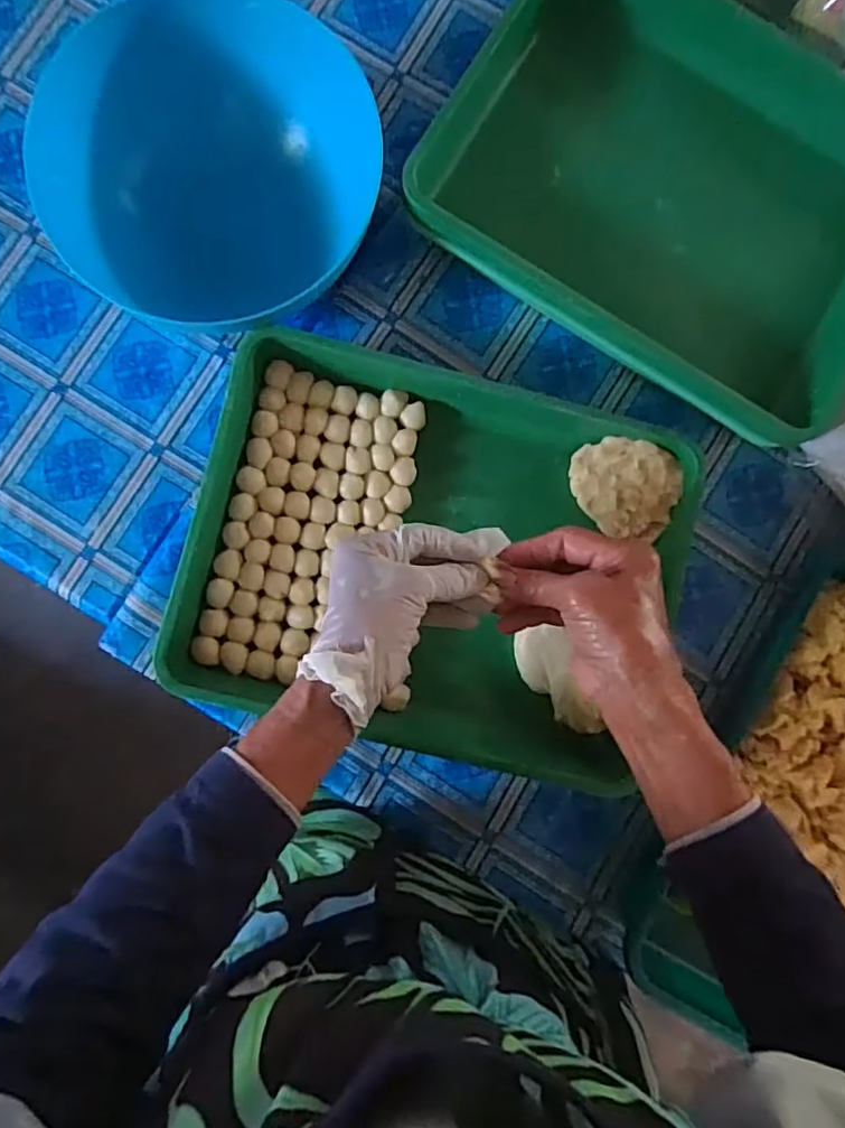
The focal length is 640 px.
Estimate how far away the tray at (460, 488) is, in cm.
48.0
